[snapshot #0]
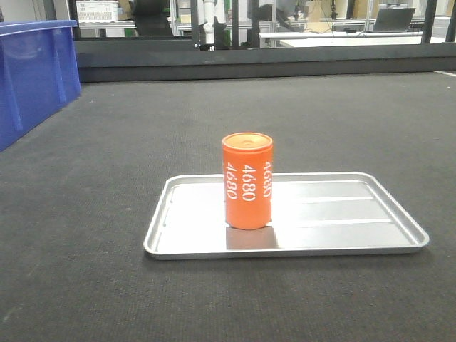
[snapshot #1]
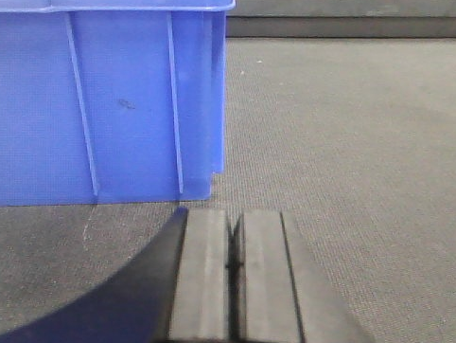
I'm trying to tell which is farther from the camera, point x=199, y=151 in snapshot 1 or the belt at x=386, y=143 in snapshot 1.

the belt at x=386, y=143 in snapshot 1

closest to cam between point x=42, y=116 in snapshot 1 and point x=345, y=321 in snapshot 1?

point x=345, y=321 in snapshot 1

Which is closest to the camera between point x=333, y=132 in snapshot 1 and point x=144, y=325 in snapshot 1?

point x=144, y=325 in snapshot 1

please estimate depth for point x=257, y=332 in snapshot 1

84 mm

